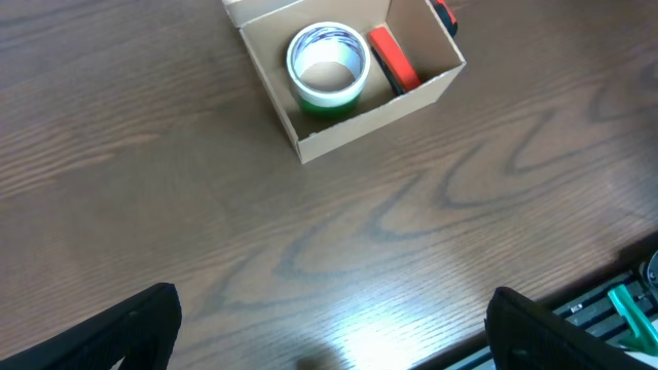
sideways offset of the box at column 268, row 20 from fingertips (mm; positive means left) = 65
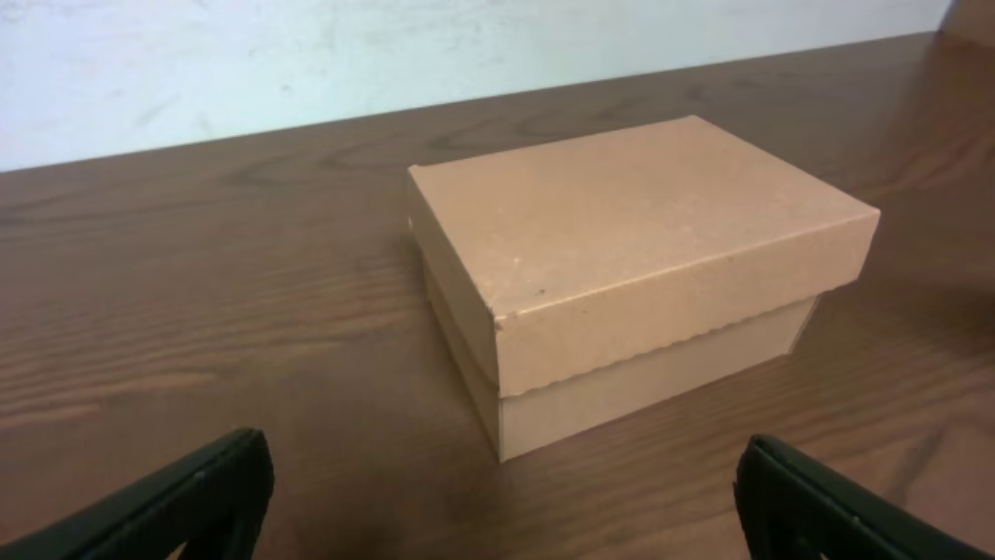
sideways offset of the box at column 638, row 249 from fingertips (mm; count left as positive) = -61
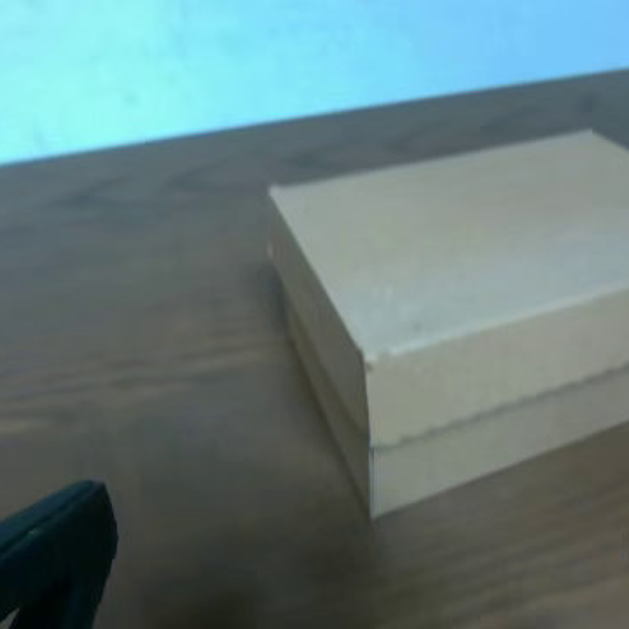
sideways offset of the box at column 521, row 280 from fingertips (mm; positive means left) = -59
